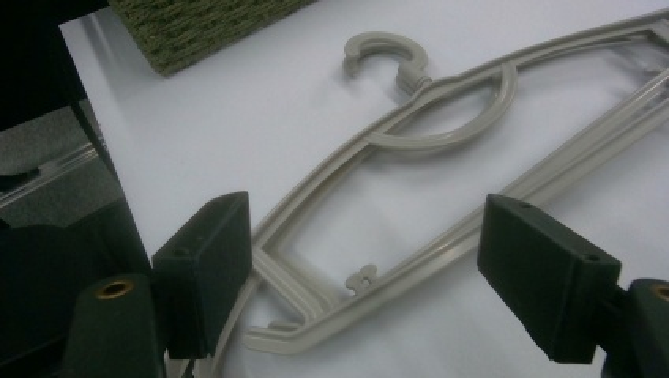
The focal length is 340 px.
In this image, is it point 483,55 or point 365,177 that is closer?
point 365,177

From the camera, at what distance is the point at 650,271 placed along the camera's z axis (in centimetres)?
17.6

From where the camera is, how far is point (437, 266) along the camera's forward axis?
0.17 meters

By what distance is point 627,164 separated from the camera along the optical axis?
0.21m

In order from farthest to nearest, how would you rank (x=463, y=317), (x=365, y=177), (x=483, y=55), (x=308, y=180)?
1. (x=483, y=55)
2. (x=365, y=177)
3. (x=308, y=180)
4. (x=463, y=317)

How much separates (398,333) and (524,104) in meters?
0.18

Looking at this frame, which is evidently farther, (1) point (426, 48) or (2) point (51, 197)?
(2) point (51, 197)

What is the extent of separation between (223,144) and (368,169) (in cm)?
11.6

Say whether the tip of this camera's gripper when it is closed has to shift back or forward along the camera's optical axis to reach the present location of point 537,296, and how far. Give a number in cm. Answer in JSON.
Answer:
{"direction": "back", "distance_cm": 3.5}

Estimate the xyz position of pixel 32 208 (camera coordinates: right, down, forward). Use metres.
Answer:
(-1.026, 0.068, 1.158)

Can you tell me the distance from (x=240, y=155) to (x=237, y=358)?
5.51 inches

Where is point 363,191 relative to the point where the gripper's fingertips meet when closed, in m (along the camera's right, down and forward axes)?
(0.011, -0.005, 0.113)

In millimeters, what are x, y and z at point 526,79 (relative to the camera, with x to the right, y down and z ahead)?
(146, -83, 260)

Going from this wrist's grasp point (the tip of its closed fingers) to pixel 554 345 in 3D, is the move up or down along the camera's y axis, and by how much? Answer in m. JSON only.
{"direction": "down", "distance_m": 0.027}

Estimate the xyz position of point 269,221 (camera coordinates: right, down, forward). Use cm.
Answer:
(-3.7, 1.8, 19.4)

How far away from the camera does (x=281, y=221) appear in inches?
7.74

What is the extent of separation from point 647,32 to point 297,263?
0.985 feet

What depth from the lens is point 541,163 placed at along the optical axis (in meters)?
0.20

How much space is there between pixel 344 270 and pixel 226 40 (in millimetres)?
254

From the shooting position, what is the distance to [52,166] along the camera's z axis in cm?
125.2

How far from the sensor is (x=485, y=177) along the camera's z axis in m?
0.22

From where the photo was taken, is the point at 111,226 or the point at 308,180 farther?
the point at 111,226

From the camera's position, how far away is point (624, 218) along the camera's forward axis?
0.633 feet

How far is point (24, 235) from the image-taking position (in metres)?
0.30

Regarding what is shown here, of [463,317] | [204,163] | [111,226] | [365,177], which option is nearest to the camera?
[463,317]

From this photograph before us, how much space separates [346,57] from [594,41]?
0.19 meters

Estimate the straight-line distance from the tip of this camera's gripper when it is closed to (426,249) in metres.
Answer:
0.09
